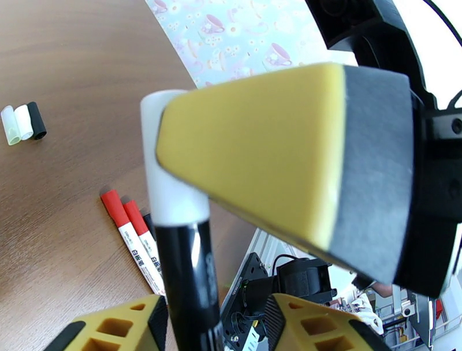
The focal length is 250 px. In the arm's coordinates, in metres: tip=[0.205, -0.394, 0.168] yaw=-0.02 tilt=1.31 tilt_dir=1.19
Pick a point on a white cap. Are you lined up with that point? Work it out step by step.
White cap: at (21, 112)
Spot straight below the gripper: (78, 304)
Gap right in the picture ≈ -0.124 m
Gap up in the picture ≈ 0.133 m
Picture right, in the arm's axes = (cos(yaw), sin(yaw)) = (cos(-0.02), sin(-0.02)) = (1.000, -0.020)
Picture up, in the arm's axes = (-sin(yaw), cos(yaw)) = (0.020, 1.000)
Move = gap right · picture right + gap up · picture up = -0.124 · (1.000, -0.020) + 0.133 · (0.020, 1.000) = (-0.121, 0.135) m
New position = tip + move = (0.205, -0.394) + (-0.121, 0.135) = (0.084, -0.259) m
Length of the move = √((-0.121)² + 0.135²) = 0.181 m
Lined up (within 0.02 m)? 0.181 ≥ 0.02, so no
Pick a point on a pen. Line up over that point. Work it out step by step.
Pen: at (110, 196)
Spot straight below the gripper: (78, 304)
Gap right in the picture ≈ 0.004 m
Gap up in the picture ≈ 0.113 m
Picture right, in the arm's axes = (cos(yaw), sin(yaw)) = (cos(-0.02), sin(-0.02)) = (1.000, -0.020)
Picture up, in the arm's axes = (-sin(yaw), cos(yaw)) = (0.020, 1.000)
Move = gap right · picture right + gap up · picture up = 0.004 · (1.000, -0.020) + 0.113 · (0.020, 1.000) = (0.006, 0.113) m
New position = tip + move = (0.205, -0.394) + (0.006, 0.113) = (0.211, -0.281) m
Length of the move = √(0.006² + 0.113²) = 0.113 m
Lined up to begin with (within 0.02 m)? 0.113 ≥ 0.02, so no
